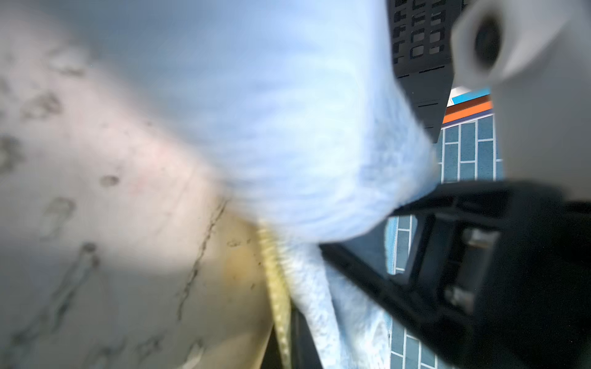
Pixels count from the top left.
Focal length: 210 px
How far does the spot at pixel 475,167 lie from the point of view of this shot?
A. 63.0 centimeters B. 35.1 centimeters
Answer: A. 63.0 centimeters
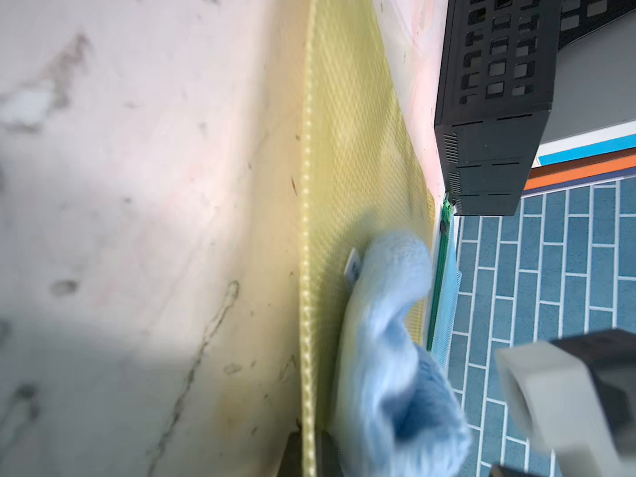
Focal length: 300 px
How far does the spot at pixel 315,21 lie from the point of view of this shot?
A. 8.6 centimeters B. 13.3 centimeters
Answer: A. 8.6 centimeters
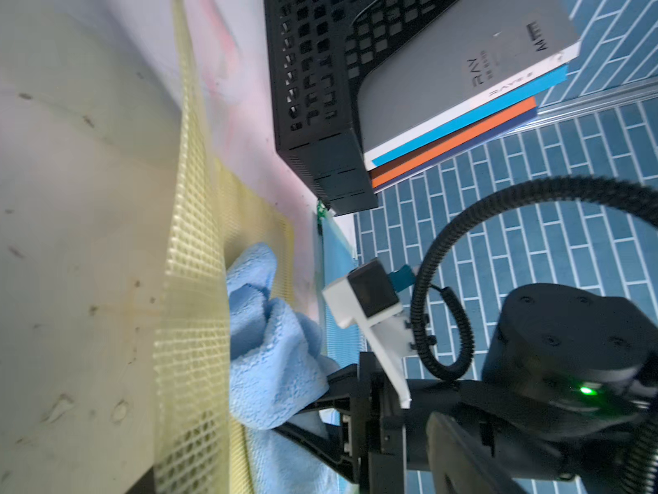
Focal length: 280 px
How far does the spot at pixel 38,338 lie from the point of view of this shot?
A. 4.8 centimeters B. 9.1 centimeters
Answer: B. 9.1 centimeters
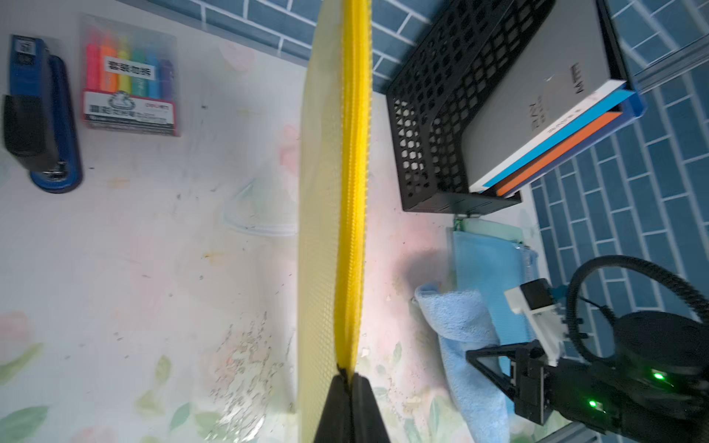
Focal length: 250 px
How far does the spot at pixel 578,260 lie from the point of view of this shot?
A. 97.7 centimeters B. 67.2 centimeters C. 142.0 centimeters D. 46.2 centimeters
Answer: B. 67.2 centimeters
